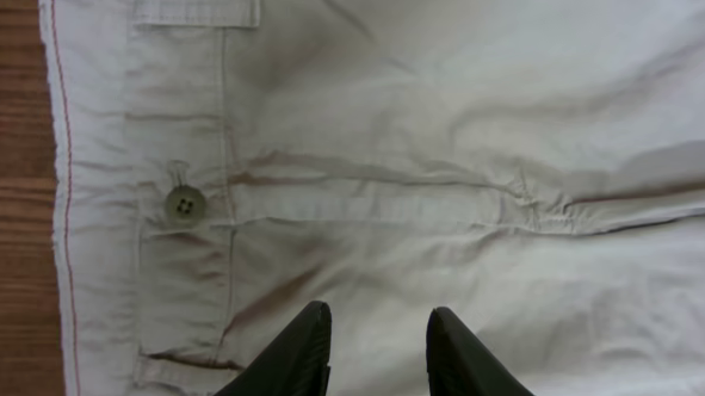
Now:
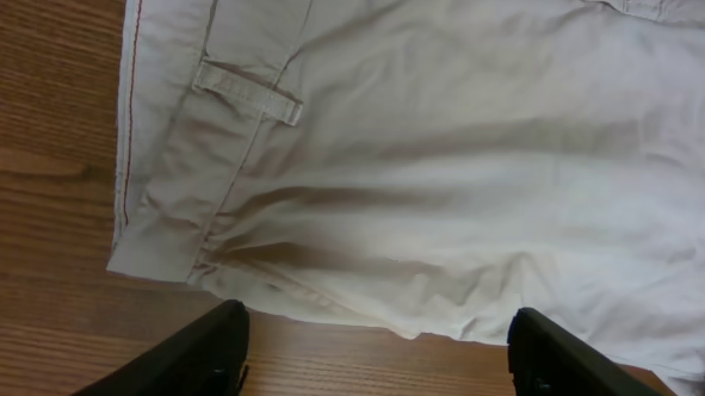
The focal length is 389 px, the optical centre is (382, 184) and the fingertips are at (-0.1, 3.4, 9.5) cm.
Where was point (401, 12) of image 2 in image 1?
[322, 274]
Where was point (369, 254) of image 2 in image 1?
out of view
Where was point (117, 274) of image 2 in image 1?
out of view
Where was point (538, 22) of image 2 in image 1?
[456, 250]
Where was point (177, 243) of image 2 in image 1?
out of view
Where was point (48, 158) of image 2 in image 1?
out of view
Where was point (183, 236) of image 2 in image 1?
out of view
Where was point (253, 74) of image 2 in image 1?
[190, 356]
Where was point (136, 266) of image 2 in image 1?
out of view
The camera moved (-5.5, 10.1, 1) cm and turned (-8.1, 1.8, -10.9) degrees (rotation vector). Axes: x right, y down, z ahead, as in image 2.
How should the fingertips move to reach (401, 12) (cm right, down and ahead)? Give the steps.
Match in image 1: (322, 274)
Lens distortion: small
With the camera's turn undone = (322, 274) rotated by (8.1, -1.8, 10.9) degrees = (300, 204)
Parallax in y = 204 - 12 = 192 px
Pixels from centre = 204 - 184 = 20 px
Depth = (focal length × move down - pixels from centre × move ahead) / parallax = (389 × 10.1 - 20 × 1) / 192 = (3928.9 - 20) / 192 = 3908.9 / 192 = 20.4 cm
Right of the camera = (x - centre x) × depth / focal length = (401 - 382) × 20.4 / 389 = 1.0 cm
Down from the camera = (y - centre y) × depth / focal length = (12 - 184) × 20.4 / 389 = -9.0 cm
From the fingertips = (right, down, depth) - fingertips = (1.0, -9.0, 20.4) - (-0.1, 3.4, 9.5) = (1.1, -12.4, 10.9) cm
Is that point where the fingertips would close? no
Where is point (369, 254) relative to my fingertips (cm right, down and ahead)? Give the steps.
Match in image 1: out of view, so can't triangulate
Depth ≈ 24.0 cm
Right of the camera = (x - centre x) × depth / focal length = (369 - 382) × 24.0 / 389 = -0.8 cm
Down from the camera = (y - centre y) × depth / focal length = (254 - 184) × 24.0 / 389 = 4.3 cm
From the fingertips = (right, down, depth) - fingertips = (-0.8, 4.3, 24.0) - (-0.1, 3.4, 9.5) = (-0.7, 0.9, 14.5) cm
Is that point where the fingertips would close? no
